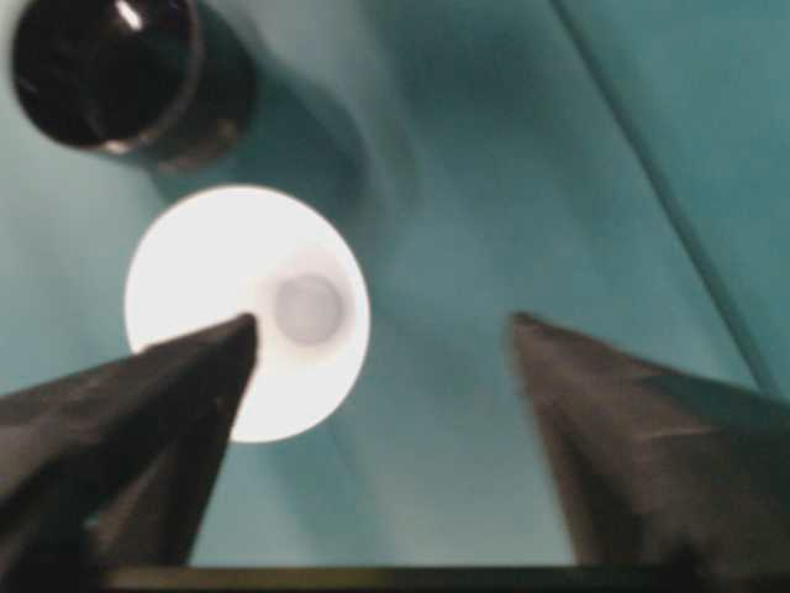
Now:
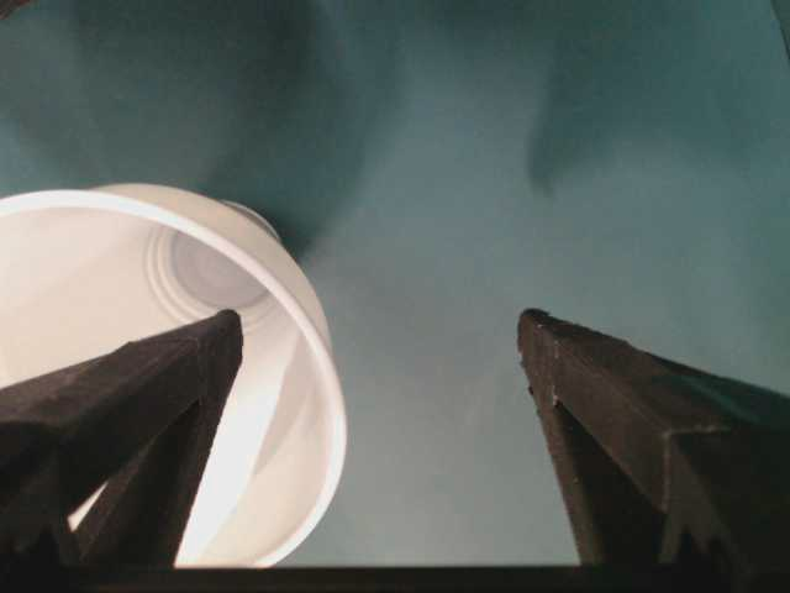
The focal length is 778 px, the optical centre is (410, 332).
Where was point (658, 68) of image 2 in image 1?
[569, 176]
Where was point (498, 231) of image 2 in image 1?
[480, 282]
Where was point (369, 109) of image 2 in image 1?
[398, 209]
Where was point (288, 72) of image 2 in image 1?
[350, 190]
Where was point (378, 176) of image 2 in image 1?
[403, 250]
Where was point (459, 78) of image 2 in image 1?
[450, 188]
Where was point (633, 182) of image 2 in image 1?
[564, 246]
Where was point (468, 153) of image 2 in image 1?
[458, 233]
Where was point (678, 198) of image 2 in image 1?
[594, 255]
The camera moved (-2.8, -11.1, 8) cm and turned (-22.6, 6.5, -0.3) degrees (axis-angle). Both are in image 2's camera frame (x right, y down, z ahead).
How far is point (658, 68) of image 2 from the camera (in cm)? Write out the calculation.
In image 1: (569, 176)
Lens distortion: small
With the camera's turn undone = (569, 176) rotated by (22.6, -6.5, 0.3) degrees = (499, -184)
Shift in y = -184 - 68 = -252 px
Pixels from centre = -184 - 332 = -516 px
Depth = (focal length * move down - pixels from centre * move ahead) / shift = (778 * (-11.1) - (-516) * 8) / (-252) = (-8635.8 - (-4128)) / (-252) = -4507.8 / (-252) = 17.9 cm
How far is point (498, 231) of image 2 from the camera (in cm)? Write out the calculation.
In image 1: (480, 282)
Lens distortion: small
With the camera's turn undone = (480, 282) rotated by (22.6, -6.5, 0.3) degrees = (394, -51)
Shift in y = -51 - 231 = -282 px
Pixels from centre = -51 - 332 = -383 px
Depth = (focal length * move down - pixels from centre * move ahead) / shift = (778 * (-11.1) - (-383) * 8) / (-282) = (-8635.8 - (-3064)) / (-282) = -5571.8 / (-282) = 19.8 cm
